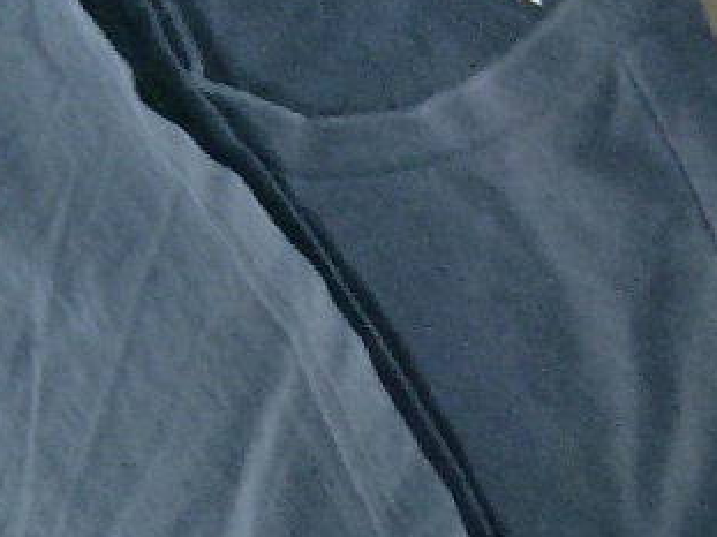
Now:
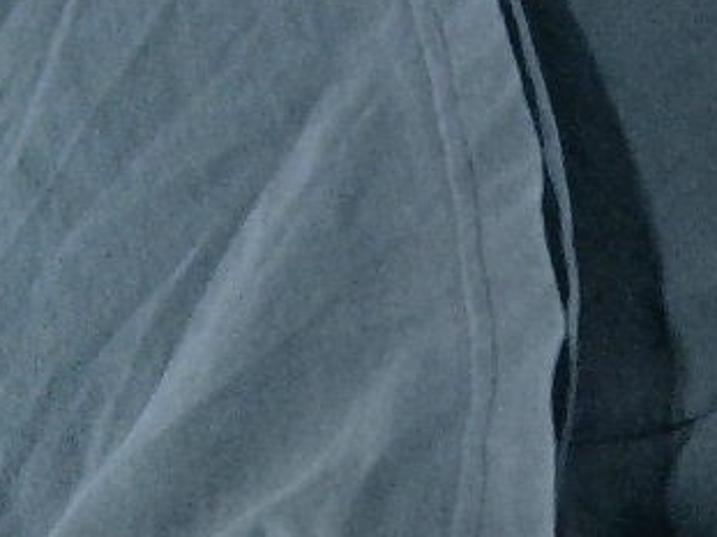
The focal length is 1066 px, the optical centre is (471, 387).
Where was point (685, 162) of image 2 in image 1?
out of view
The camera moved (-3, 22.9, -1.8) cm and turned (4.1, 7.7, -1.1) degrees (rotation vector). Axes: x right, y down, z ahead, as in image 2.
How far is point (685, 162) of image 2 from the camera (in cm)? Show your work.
In image 1: out of view, so can't triangulate
Estimated depth ≈ 17.9 cm
